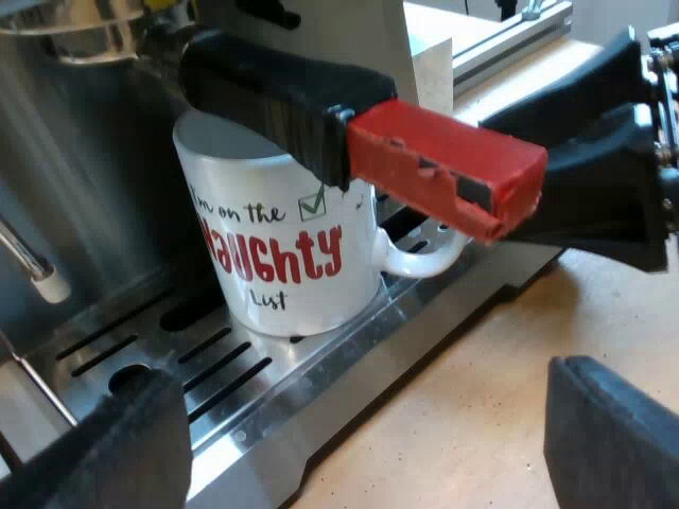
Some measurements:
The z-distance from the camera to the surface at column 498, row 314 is three hundred seventy-eight millimetres.
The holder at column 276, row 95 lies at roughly one hundred seventy-four millimetres from the camera.
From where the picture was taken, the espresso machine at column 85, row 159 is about two hundred ninety-nine millimetres away.
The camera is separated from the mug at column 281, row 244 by two hundred sixty-nine millimetres.
